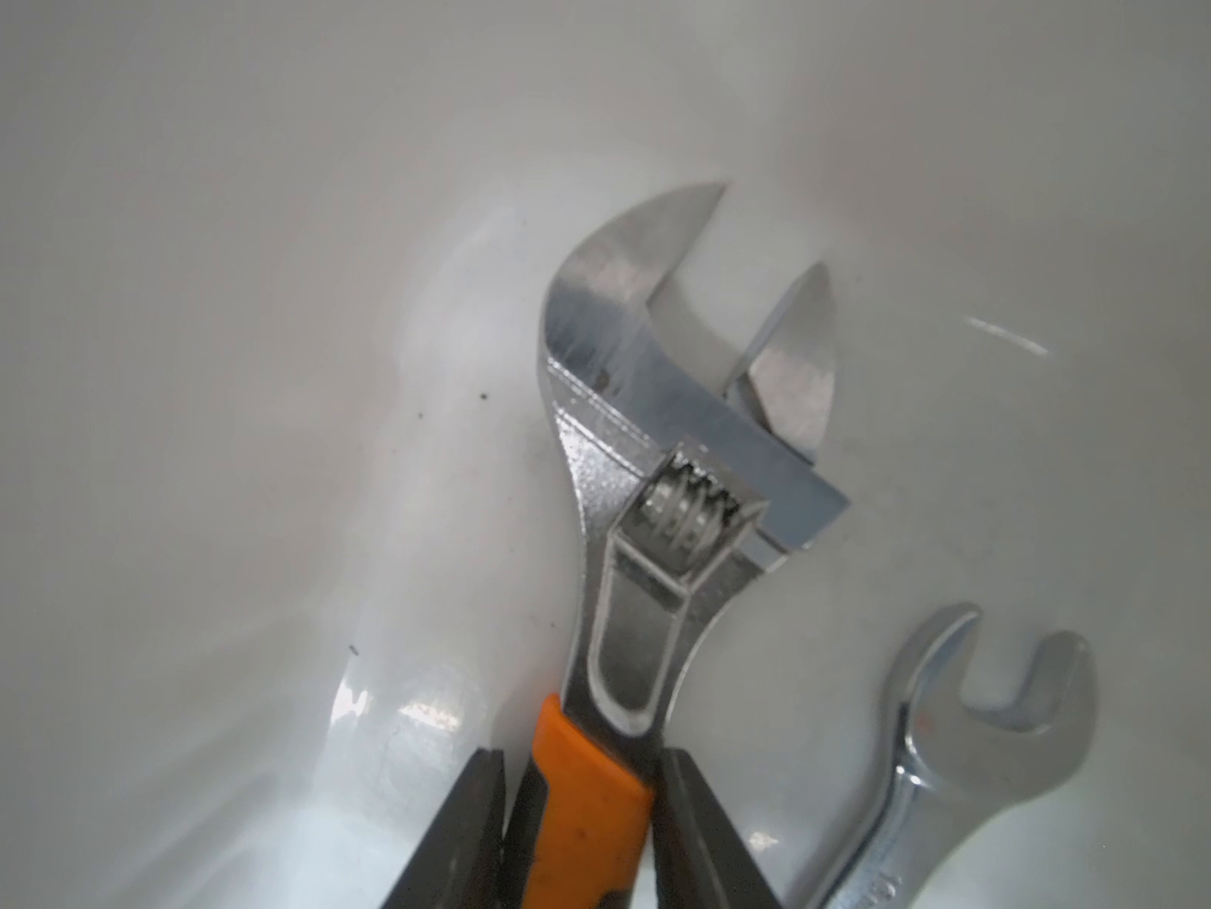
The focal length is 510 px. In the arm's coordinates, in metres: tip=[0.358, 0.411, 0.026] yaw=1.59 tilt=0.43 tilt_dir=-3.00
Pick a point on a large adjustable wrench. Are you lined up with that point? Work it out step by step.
Large adjustable wrench: at (702, 494)
Spot straight below the gripper: (587, 760)
Offset right in the picture ≈ 0.020 m
Offset up in the picture ≈ 0.047 m
Picture right, in the arm's axes = (cos(yaw), sin(yaw)) = (cos(1.59), sin(1.59)) = (-0.019, 1.000)
Picture up, in the arm's axes = (-sin(yaw), cos(yaw)) = (-1.000, -0.019)
Move = offset right × picture right + offset up × picture up = 0.020 × (-0.019, 1.000) + 0.047 × (-1.000, -0.019) = (-0.047, 0.019) m
New position = tip + move = (0.358, 0.411) + (-0.047, 0.019) = (0.311, 0.430) m
Length of the move = √((-0.047)² + 0.019²) = 0.051 m
Lined up (within 0.02 m)? 0.051 ≥ 0.02, so no
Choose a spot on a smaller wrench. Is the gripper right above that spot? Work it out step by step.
Smaller wrench: at (970, 762)
Spot straight below the gripper: (587, 760)
Offset right in the picture ≈ 0.074 m
Offset up in the picture ≈ -0.001 m
Picture right, in the arm's axes = (cos(yaw), sin(yaw)) = (cos(1.59), sin(1.59)) = (-0.019, 1.000)
Picture up, in the arm's axes = (-sin(yaw), cos(yaw)) = (-1.000, -0.019)
Move = offset right × picture right + offset up × picture up = 0.074 × (-0.019, 1.000) + (-0.001) × (-1.000, -0.019) = (0.000, 0.074) m
New position = tip + move = (0.358, 0.411) + (0.000, 0.074) = (0.358, 0.485) m
Length of the move = √(0.000² + 0.074²) = 0.074 m
Lined up (within 0.02 m)? 0.074 ≥ 0.02, so no
